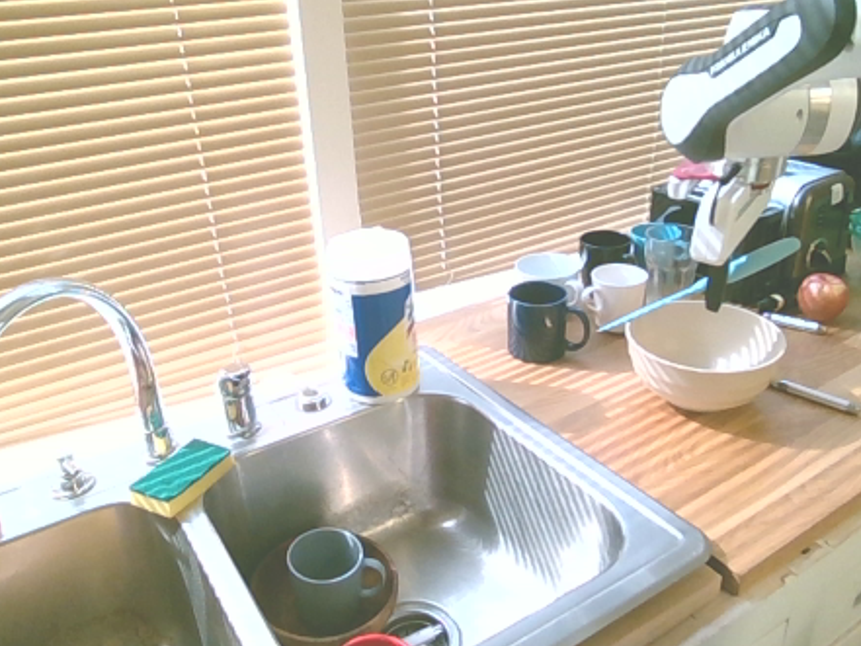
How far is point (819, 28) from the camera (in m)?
0.547
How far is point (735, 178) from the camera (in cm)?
83.3
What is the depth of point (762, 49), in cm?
60.5
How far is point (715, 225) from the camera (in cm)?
81.3
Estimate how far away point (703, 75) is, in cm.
68.5
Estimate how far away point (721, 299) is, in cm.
93.0
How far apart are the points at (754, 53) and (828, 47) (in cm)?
7.2
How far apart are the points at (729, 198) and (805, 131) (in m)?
0.115
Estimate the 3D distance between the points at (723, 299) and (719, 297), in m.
0.005
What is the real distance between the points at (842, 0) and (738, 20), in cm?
25.6
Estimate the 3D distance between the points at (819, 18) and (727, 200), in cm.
28.0
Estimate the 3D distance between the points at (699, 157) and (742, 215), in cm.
16.7
